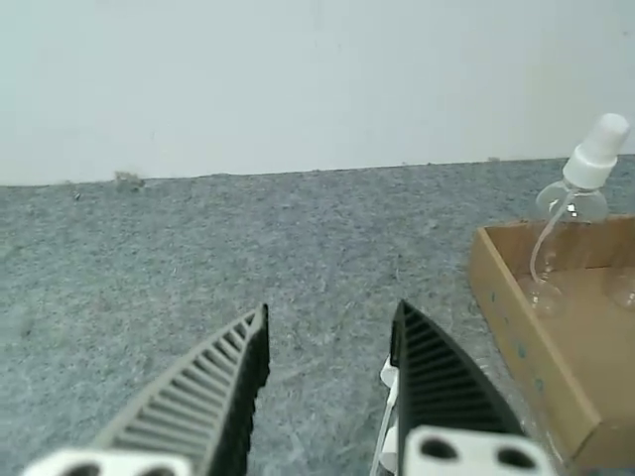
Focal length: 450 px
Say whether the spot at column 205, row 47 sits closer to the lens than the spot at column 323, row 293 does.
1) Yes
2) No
2
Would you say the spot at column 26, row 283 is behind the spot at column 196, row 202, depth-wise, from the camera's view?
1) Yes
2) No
2
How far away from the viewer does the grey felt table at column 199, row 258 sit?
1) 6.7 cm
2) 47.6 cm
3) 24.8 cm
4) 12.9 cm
2
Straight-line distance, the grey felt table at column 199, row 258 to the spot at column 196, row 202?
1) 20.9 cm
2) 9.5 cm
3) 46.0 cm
2
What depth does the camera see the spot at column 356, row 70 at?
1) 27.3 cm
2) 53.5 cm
2
